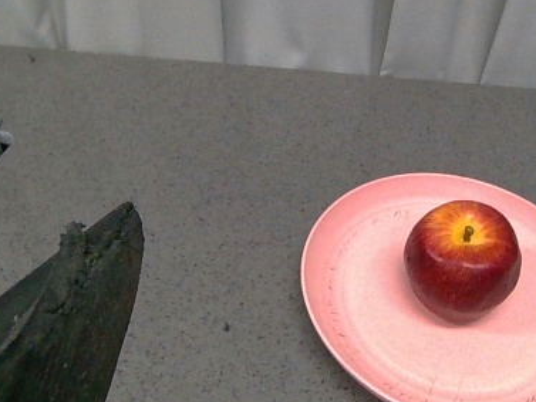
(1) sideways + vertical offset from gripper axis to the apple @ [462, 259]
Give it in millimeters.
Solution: Move the gripper 84 mm right and 201 mm down.
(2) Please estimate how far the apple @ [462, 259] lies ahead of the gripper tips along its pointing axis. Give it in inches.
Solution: Still 7.8 in.
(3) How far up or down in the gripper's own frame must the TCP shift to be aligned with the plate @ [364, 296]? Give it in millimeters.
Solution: For the arm to point straight at the plate @ [364, 296], its up/down shift in the tool frame is 262 mm down.
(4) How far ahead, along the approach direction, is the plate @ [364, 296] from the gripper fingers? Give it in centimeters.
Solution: Close to 22.3 cm.
